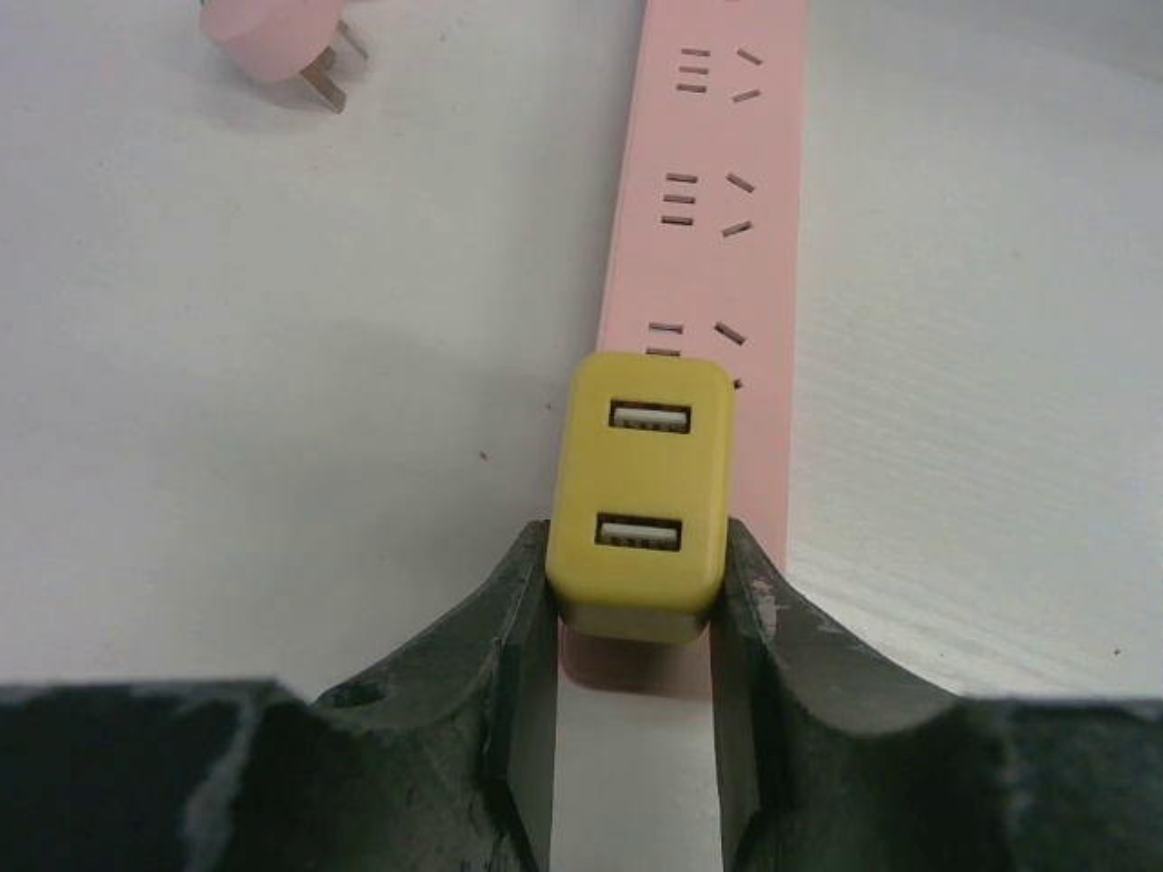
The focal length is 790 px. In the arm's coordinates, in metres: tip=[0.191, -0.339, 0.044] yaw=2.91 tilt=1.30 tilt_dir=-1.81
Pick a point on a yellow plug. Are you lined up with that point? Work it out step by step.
Yellow plug: pixel (646, 476)
Spot straight below the gripper: (640, 536)
Error right in the image ≈ -0.001 m
Error up in the image ≈ -0.002 m
Image right, in the arm's axes = (cos(yaw), sin(yaw)) = (cos(2.91), sin(2.91)) = (-0.973, 0.230)
Image up, in the arm's axes = (-sin(yaw), cos(yaw)) = (-0.230, -0.973)
Move = error right × image right + error up × image up = -0.001 × (-0.973, 0.230) + (-0.002) × (-0.230, -0.973) = (0.001, 0.002) m
Target = tip + move = (0.191, -0.339) + (0.001, 0.002) = (0.192, -0.337) m
Length of the move = √(0.001² + 0.002²) = 0.002 m
Lined up (within 0.02 m)? 0.002 < 0.02, so yes
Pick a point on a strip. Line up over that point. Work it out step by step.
Strip: pixel (722, 202)
Spot straight below the gripper: (640, 536)
Error right in the image ≈ 0.020 m
Error up in the image ≈ 0.083 m
Image right, in the arm's axes = (cos(yaw), sin(yaw)) = (cos(2.91), sin(2.91)) = (-0.973, 0.230)
Image up, in the arm's axes = (-sin(yaw), cos(yaw)) = (-0.230, -0.973)
Move = error right × image right + error up × image up = 0.020 × (-0.973, 0.230) + 0.083 × (-0.230, -0.973) = (-0.039, -0.076) m
Target = tip + move = (0.191, -0.339) + (-0.039, -0.076) = (0.152, -0.415) m
Length of the move = √((-0.039)² + (-0.076)²) = 0.085 m
Lined up to begin with (within 0.02 m)? 0.085 ≥ 0.02, so no
